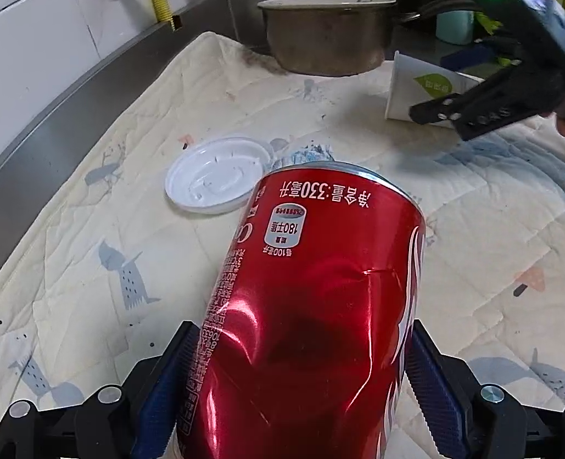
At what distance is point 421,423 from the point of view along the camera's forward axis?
0.143 metres

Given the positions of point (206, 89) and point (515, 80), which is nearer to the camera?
point (515, 80)

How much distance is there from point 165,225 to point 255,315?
19.4cm

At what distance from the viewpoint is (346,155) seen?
0.287 m

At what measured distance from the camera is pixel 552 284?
0.566 ft

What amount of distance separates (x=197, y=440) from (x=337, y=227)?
0.076m

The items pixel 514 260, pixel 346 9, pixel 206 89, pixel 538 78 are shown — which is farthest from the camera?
pixel 206 89

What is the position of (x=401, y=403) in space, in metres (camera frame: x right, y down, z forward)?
(0.062, 0.091, 0.153)

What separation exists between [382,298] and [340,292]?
1.3 cm

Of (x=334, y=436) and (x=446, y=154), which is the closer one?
(x=334, y=436)

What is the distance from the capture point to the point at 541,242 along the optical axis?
0.194 metres

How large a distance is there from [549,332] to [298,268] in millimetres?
177

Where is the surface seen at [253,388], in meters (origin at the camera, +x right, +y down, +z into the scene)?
(-0.008, 0.043, 0.084)

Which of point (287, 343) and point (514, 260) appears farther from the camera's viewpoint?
point (514, 260)

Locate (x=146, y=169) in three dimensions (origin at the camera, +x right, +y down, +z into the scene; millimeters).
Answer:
(-135, -59, 314)

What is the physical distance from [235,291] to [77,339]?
0.181m

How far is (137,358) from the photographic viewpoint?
0.632 feet

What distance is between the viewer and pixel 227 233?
9.84 inches

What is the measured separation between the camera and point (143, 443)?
6.3cm

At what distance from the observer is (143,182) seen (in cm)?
30.4

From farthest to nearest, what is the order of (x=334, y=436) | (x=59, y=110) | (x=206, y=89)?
(x=206, y=89), (x=59, y=110), (x=334, y=436)

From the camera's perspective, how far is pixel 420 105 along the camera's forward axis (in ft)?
0.809

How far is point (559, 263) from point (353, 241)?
193mm
